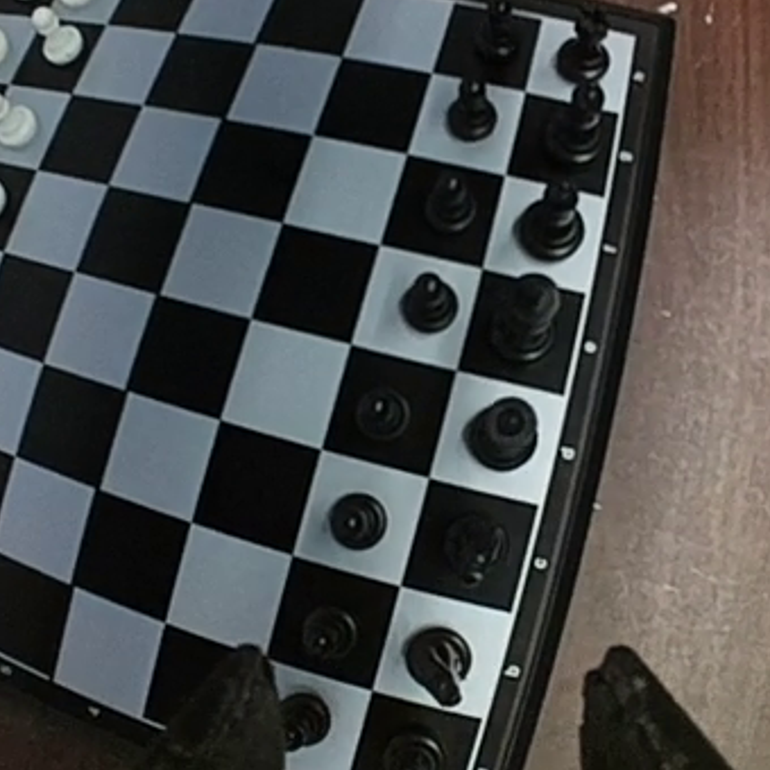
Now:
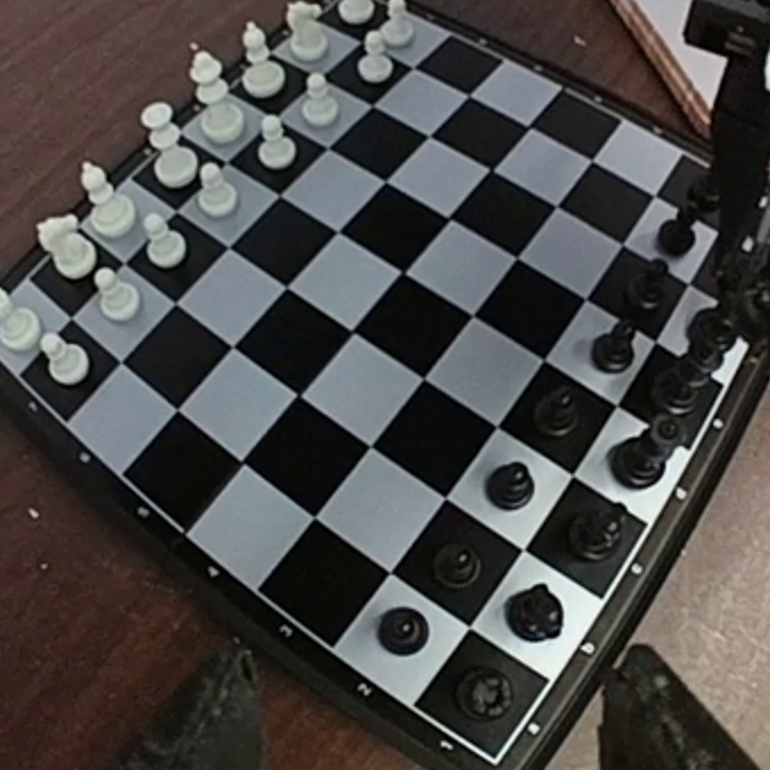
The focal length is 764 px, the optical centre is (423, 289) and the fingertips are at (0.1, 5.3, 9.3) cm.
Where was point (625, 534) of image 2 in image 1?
[516, 526]
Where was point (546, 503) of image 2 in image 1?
[409, 523]
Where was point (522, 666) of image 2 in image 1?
[445, 713]
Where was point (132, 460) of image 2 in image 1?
out of view
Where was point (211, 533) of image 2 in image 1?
[75, 671]
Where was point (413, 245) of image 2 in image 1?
[160, 254]
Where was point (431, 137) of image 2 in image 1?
[145, 104]
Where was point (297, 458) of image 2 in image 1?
[123, 561]
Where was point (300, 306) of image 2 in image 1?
[63, 381]
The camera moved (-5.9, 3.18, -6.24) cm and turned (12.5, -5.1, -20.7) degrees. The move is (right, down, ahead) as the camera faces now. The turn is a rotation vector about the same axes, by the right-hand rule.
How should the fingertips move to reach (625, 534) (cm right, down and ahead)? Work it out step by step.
In image 1: (516, 526)
Lens distortion: significant, but it mostly cancels in the depth
Without the rotation = (516, 526) rotated by (-12.5, 5.1, 20.7) degrees = (465, 759)
Disparity in y = 759 - 534 = 225 px
Pixels from centre = 759 - 289 = 470 px
Depth = (focal length * move down - pixels from centre * move ahead) / disparity = (764 * 3.18 - 470 * (-6.24)) / 225 = (2429.52 - (-2932.8)) / 225 = 5362.32 / 225 = 23.8 cm
Right of the camera: about 6.7 cm
Down from the camera: about 8.1 cm
Offset = (right, down, depth) - fingertips = (6.7, 8.1, 23.8) - (0.1, 5.3, 9.3) = (6.6, 2.8, 14.5) cm
Is that point where the fingertips would close? no
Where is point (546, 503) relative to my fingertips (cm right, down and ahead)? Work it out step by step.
In image 1: (409, 523)
Lens distortion: small
Without the rotation = (409, 523) rotated by (-12.5, 5.1, 20.7) degrees = (356, 707)
Disparity in y = 707 - 503 = 204 px
Pixels from centre = 707 - 289 = 418 px
Depth = (focal length * move down - pixels from centre * move ahead) / disparity = (764 * 3.18 - 418 * (-6.24)) / 204 = (2429.52 - (-2608.32)) / 204 = 5037.84 / 204 = 24.7 cm
Right of the camera: about 4.1 cm
Down from the camera: about 7.2 cm
Offset = (right, down, depth) - fingertips = (4.1, 7.2, 24.7) - (0.1, 5.3, 9.3) = (4.0, 1.9, 15.4) cm
Is that point where the fingertips would close? no
